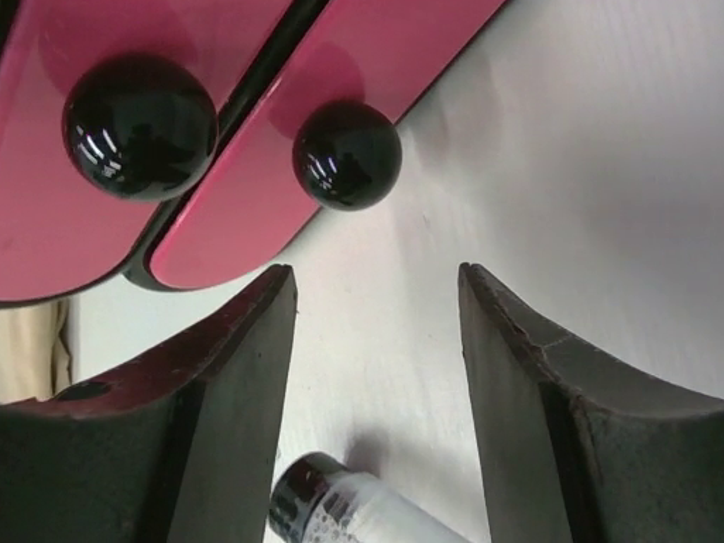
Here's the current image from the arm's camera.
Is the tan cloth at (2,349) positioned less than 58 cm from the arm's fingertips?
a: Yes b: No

a

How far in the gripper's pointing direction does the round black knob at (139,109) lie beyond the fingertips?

0.9 cm.

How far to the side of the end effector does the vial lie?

1.2 cm to the left.

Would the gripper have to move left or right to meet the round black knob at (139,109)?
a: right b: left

b

